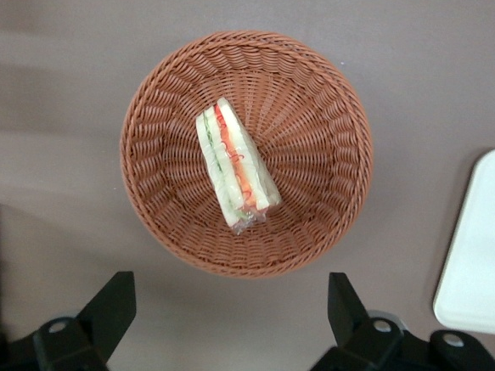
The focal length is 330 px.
Input: Would the cream tray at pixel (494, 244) remain out ahead of the end effector after it moves 53 cm forward?
A) No
B) Yes
Output: A) No
Input: how much do we shift the wrist sideways to center the fingers on the round reddish-brown wicker basket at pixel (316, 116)
A) 8.4 cm to the left
B) 8.4 cm to the right
Output: B) 8.4 cm to the right
Input: Is the cream tray left or right of the gripper, and by how much?
A) 33.7 cm to the left
B) 33.7 cm to the right
Output: B) 33.7 cm to the right
Input: Would the round reddish-brown wicker basket remain out ahead of the end effector after it moves 20 cm forward?
A) Yes
B) No
Output: A) Yes
